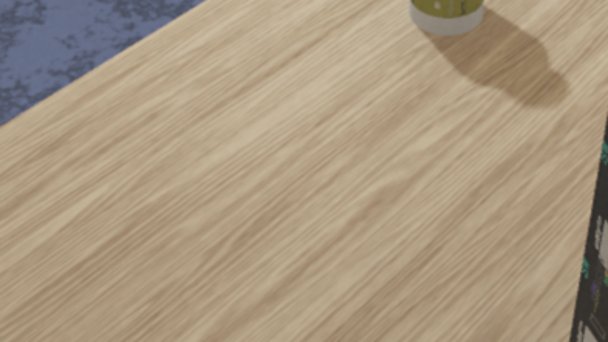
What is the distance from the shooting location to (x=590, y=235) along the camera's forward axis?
1.652 ft

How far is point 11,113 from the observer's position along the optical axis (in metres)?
1.94

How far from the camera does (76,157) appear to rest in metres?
0.71

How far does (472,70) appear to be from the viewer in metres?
0.75
